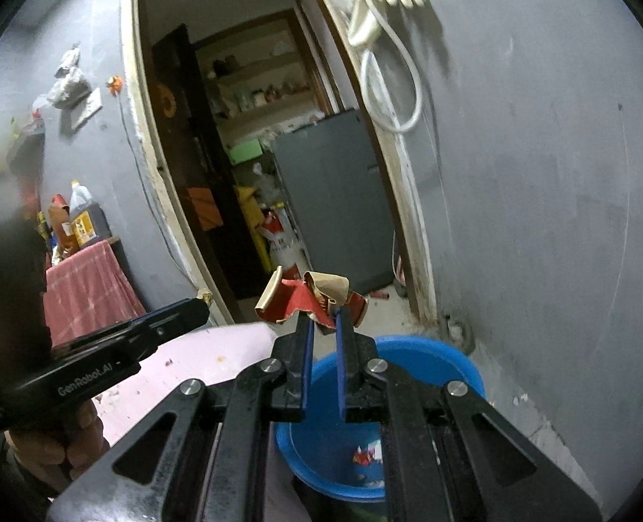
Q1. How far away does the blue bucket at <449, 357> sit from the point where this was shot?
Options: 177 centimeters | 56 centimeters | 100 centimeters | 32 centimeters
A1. 32 centimeters

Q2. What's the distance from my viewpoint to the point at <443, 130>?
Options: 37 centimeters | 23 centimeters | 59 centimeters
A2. 59 centimeters

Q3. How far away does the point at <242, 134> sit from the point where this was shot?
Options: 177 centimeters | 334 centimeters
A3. 177 centimeters

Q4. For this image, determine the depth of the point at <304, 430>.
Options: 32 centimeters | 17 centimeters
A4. 32 centimeters

